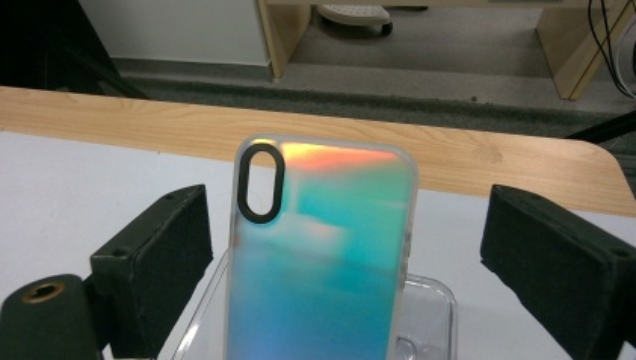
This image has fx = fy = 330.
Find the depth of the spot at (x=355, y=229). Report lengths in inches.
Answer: 4.9 inches
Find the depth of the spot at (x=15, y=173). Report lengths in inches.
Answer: 12.0 inches
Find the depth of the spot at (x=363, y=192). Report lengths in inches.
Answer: 4.9 inches
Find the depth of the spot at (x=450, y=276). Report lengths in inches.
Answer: 8.1 inches
